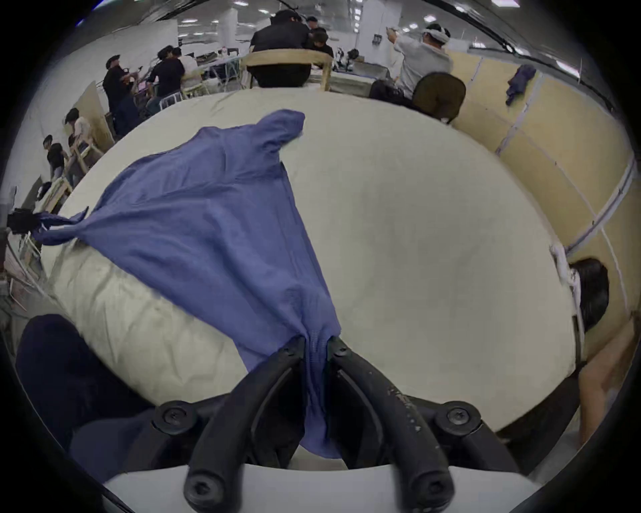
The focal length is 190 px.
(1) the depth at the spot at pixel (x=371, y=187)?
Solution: Around 27 centimetres
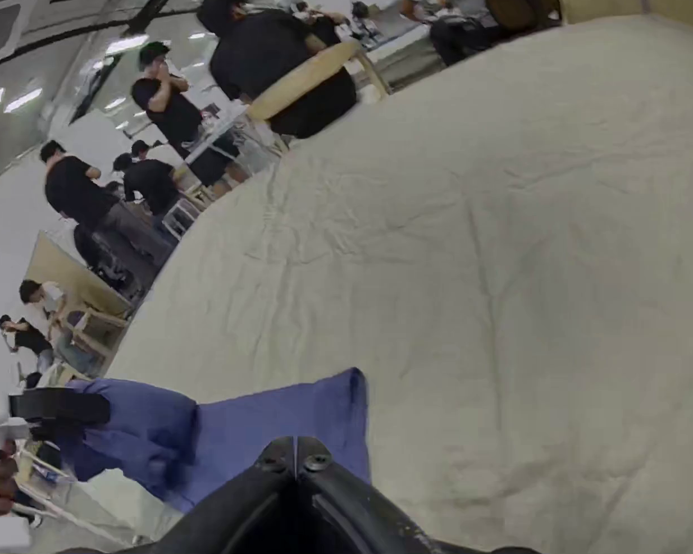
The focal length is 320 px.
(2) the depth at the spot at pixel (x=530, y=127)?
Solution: Around 41 centimetres
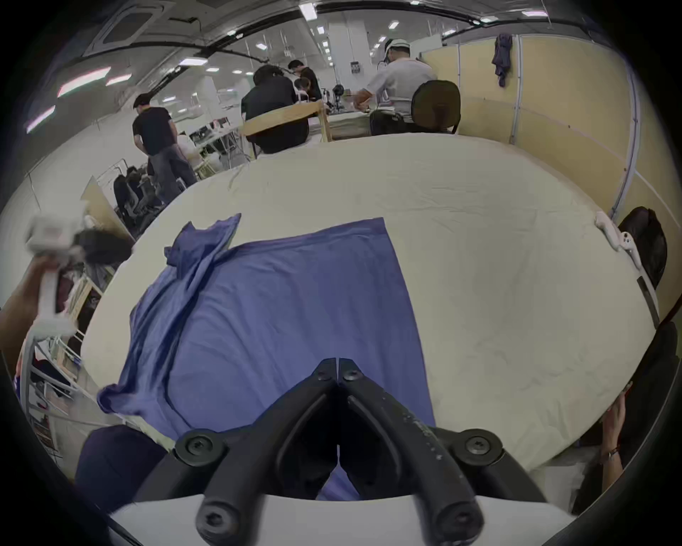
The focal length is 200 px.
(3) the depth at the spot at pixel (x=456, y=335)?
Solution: Around 20 centimetres
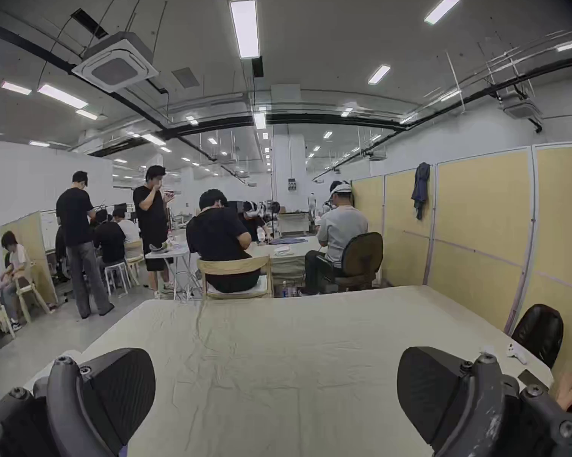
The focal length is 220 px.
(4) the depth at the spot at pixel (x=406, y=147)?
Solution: Around 705 centimetres
